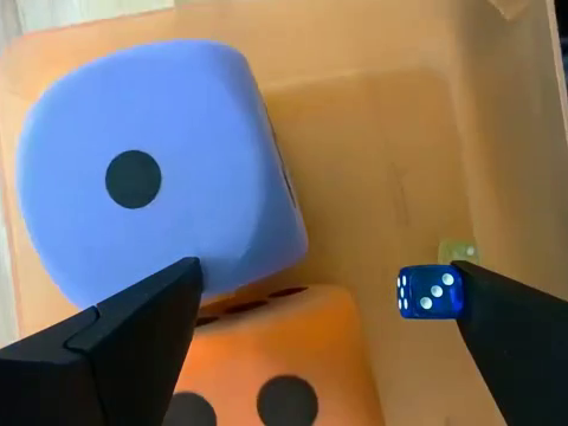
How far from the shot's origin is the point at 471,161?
0.182m

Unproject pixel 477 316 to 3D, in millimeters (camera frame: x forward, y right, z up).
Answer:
(91, 47, -25)

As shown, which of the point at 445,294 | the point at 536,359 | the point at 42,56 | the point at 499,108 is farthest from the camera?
the point at 42,56

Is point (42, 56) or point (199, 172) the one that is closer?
point (199, 172)

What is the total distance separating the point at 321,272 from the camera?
0.617 feet

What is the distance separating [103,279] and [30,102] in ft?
0.479

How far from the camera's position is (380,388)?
18.4cm

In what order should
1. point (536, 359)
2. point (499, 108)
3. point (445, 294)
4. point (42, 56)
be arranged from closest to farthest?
point (536, 359) < point (445, 294) < point (499, 108) < point (42, 56)

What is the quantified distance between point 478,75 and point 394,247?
0.090 meters

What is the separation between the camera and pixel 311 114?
7.52 inches

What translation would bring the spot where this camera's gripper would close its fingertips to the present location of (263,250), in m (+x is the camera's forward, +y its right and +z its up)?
(0.003, -0.018, 0.009)

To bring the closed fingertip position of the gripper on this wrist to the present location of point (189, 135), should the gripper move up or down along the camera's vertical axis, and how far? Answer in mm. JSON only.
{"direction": "up", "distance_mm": 43}

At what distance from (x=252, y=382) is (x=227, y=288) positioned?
0.090 feet

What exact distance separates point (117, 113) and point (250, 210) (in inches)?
1.97

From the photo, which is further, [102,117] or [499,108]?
[499,108]

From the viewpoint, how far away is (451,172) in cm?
18.4

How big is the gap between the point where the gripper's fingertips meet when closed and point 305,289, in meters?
0.050

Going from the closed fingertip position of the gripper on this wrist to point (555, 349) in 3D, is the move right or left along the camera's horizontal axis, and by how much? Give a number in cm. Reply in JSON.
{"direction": "right", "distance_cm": 3.8}

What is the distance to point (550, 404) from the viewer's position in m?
0.069

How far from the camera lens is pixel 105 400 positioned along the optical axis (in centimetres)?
6.3

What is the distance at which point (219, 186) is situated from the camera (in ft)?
0.366

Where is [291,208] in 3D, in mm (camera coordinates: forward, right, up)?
(115, 2, 1)

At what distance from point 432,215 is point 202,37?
0.147m

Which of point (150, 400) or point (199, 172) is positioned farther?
point (199, 172)

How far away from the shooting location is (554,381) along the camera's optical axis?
6.8 cm

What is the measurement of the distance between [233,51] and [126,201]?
56 mm

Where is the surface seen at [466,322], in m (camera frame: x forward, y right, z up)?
(0.096, 0.047, -0.028)
